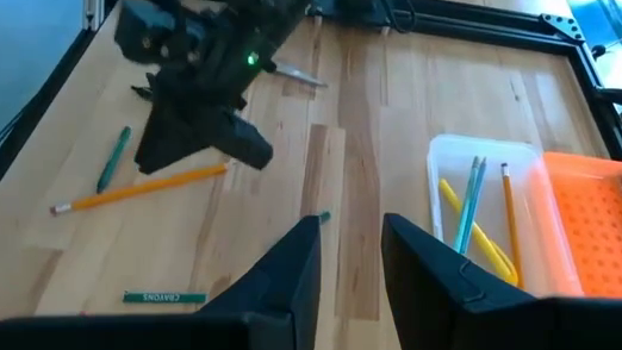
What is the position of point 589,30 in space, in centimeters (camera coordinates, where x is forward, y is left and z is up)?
(221.4, -163.2, 85.0)

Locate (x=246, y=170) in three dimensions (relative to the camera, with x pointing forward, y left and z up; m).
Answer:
(0.444, 0.074, 0.005)

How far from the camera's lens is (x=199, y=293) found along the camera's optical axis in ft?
1.194

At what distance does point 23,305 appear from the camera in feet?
1.125

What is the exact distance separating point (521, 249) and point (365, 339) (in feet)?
0.662

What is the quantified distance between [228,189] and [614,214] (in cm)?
45.6

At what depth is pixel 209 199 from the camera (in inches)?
16.51

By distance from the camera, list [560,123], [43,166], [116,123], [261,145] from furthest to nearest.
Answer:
[560,123] > [116,123] > [43,166] > [261,145]

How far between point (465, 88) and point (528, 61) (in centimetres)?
14.8

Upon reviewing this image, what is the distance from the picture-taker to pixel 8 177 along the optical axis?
40.8 cm

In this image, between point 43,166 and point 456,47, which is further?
point 456,47

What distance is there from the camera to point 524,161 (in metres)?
0.461

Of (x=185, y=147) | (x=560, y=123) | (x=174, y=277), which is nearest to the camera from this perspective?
(x=185, y=147)

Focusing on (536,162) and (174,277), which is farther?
(536,162)

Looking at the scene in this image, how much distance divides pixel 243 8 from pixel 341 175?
23.3 cm

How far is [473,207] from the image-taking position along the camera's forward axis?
440 millimetres

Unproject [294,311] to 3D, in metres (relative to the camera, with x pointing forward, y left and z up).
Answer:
(0.061, 0.003, -0.021)

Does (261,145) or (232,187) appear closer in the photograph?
(261,145)

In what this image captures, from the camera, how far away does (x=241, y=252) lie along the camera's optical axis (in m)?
0.390

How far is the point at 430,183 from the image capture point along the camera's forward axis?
17.62 inches

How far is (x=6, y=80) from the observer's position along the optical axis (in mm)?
513

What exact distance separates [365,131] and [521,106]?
0.246 m

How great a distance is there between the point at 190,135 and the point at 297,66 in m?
0.277
